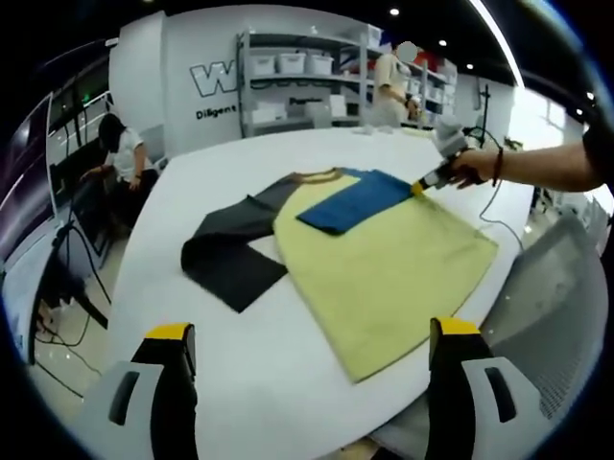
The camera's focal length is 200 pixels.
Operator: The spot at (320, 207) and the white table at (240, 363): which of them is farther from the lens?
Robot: the spot at (320, 207)
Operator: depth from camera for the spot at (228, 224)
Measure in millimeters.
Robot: 331 millimeters
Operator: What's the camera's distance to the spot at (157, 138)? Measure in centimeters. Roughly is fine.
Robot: 141 centimeters
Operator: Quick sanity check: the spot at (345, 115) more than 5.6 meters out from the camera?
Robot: nope
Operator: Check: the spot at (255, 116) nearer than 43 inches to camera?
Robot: nope
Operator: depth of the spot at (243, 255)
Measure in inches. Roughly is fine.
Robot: 11 inches
